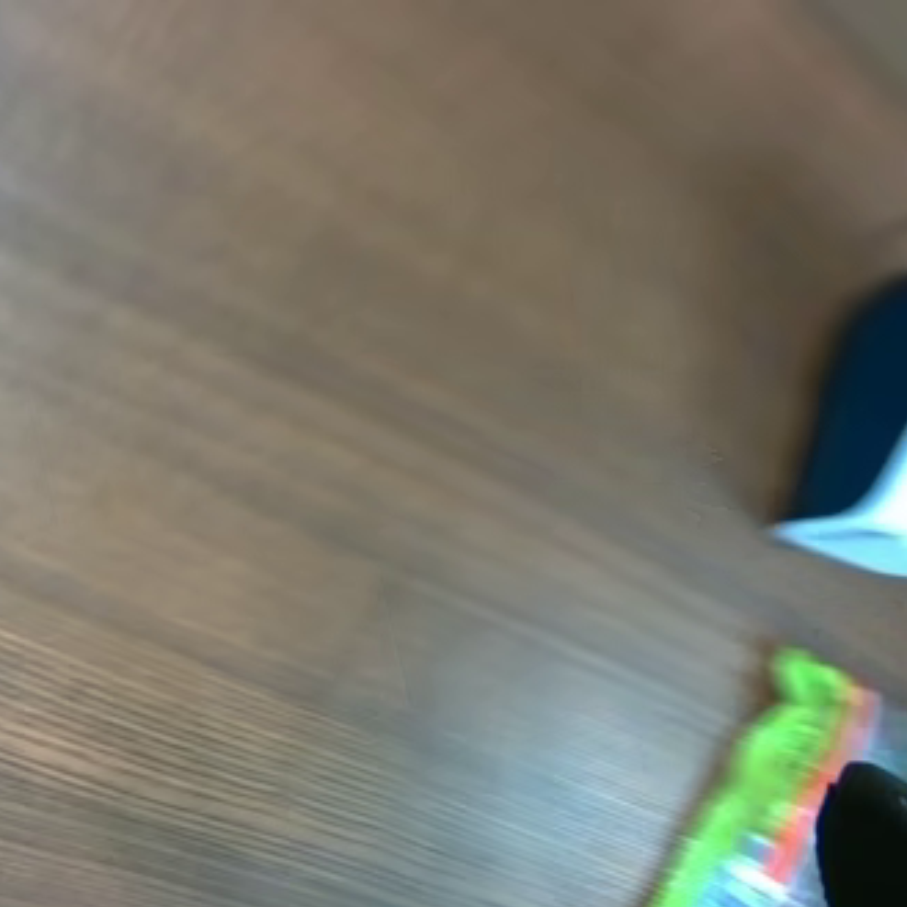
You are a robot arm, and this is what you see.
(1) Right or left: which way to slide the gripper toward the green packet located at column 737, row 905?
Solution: Right.
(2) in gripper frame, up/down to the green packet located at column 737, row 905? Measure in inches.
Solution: Down by 8.7 inches.
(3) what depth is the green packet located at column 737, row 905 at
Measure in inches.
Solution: About 13.6 inches.
